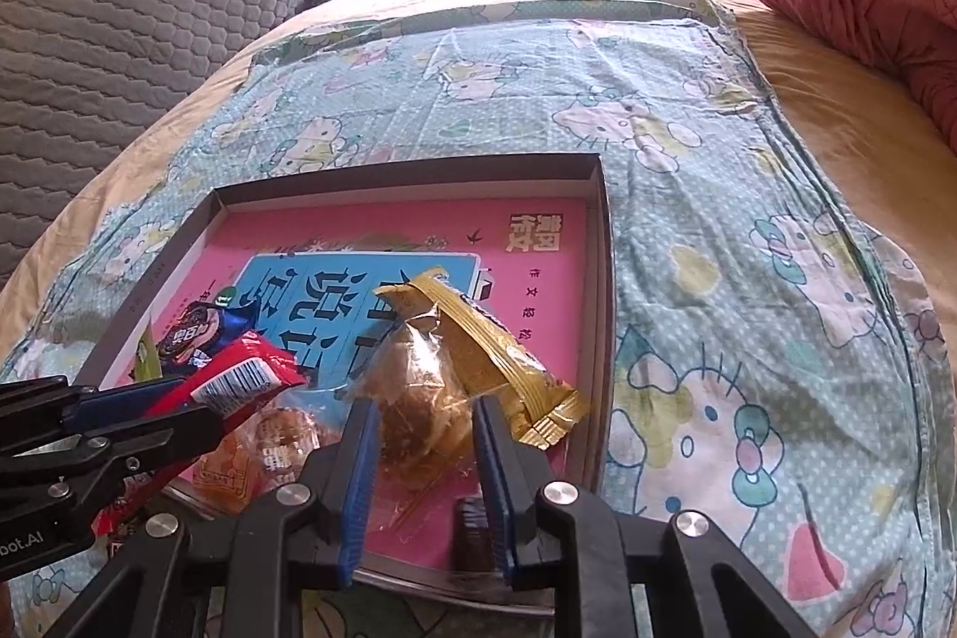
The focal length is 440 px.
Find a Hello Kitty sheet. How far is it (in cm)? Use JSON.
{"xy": [785, 395], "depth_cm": 14.4}
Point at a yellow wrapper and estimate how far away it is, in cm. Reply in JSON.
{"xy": [542, 408], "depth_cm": 15.5}
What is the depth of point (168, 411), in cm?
13.0
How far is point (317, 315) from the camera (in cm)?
23.9
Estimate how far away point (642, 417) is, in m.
0.158
